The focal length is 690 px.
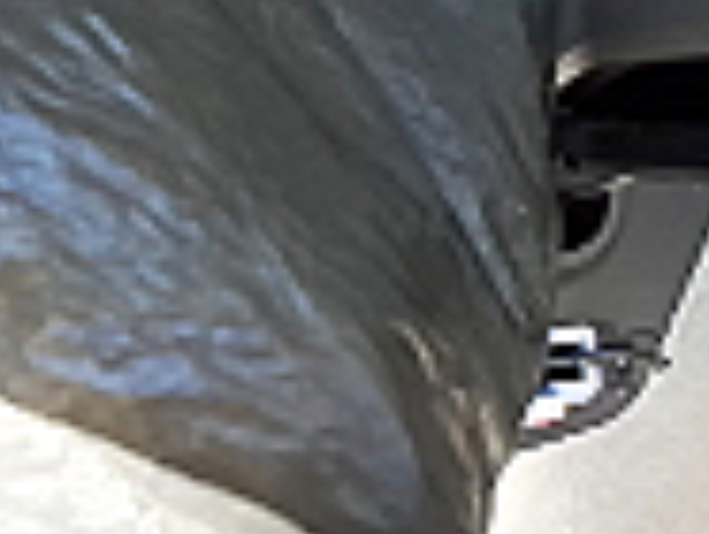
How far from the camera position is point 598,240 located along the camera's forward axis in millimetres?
491

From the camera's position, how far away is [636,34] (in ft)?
0.816

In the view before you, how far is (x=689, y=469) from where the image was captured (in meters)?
1.217

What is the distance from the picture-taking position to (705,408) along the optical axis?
121.1cm

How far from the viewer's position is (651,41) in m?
0.245

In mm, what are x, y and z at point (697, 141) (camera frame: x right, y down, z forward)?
(110, -41, 245)

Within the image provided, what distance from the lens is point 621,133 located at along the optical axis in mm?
268

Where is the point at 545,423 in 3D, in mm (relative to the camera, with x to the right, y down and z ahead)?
(130, 109, 512)

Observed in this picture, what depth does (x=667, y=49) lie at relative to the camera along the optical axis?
0.242m

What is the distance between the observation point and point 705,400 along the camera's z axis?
1.208 m

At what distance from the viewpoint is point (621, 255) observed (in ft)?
1.748
